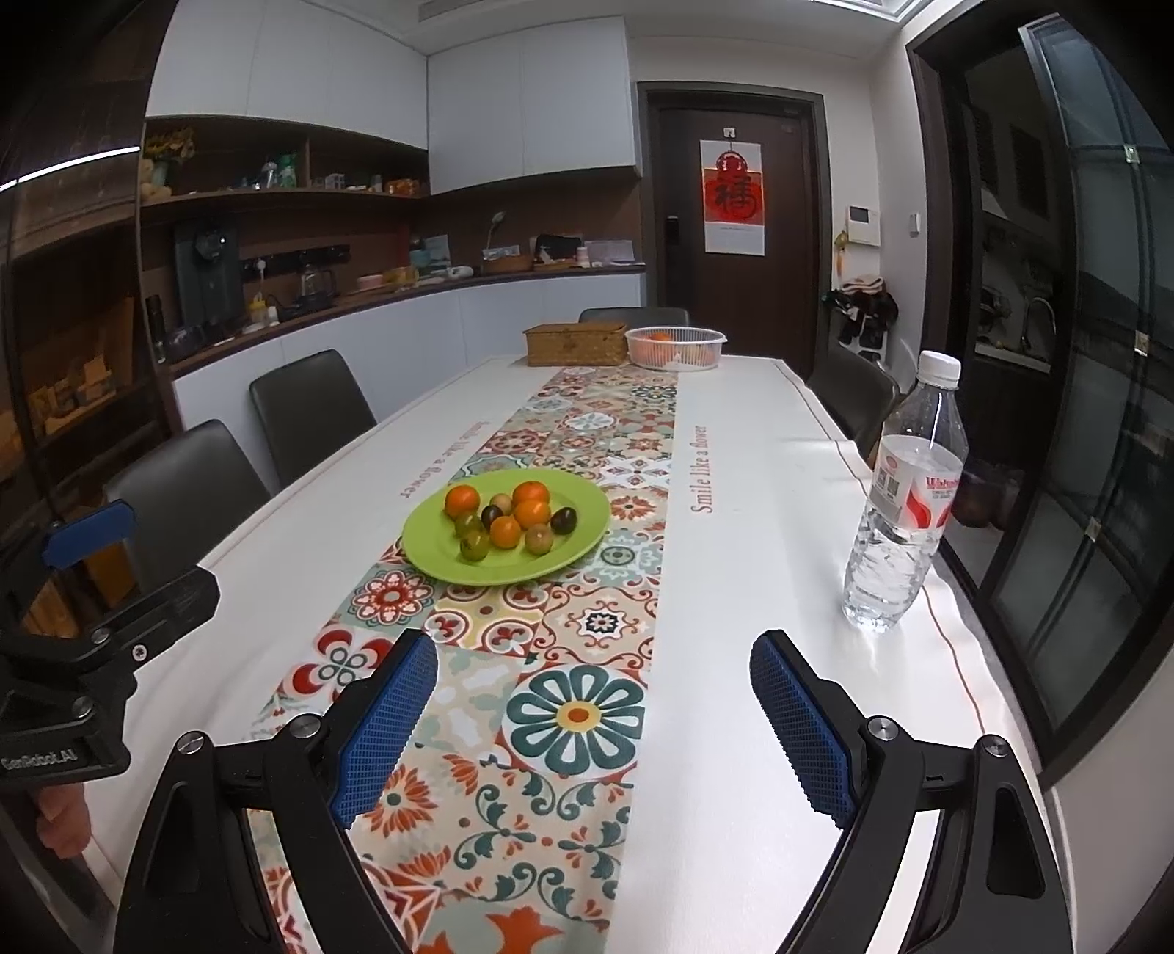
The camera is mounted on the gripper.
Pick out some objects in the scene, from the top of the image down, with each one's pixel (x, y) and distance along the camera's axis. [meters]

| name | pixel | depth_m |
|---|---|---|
| red wall calendar | [732, 176] | 1.871 |
| white intercom panel | [863, 223] | 1.679 |
| dark gray chair | [635, 317] | 1.356 |
| brown woven box | [604, 343] | 1.103 |
| white plastic basket | [663, 348] | 1.025 |
| dark gray chair | [854, 390] | 0.710 |
| dark gray chair | [307, 408] | 1.061 |
| clear plastic water bottle | [922, 450] | 0.240 |
| orange fruit | [527, 490] | 0.486 |
| orange fruit | [460, 500] | 0.479 |
| orange fruit | [528, 513] | 0.455 |
| cherry tomato | [564, 521] | 0.448 |
| orange fruit | [505, 532] | 0.432 |
| cherry tomato | [538, 539] | 0.421 |
| green plate | [430, 542] | 0.445 |
| cherry tomato | [475, 546] | 0.416 |
| patterned table runner | [500, 825] | 0.209 |

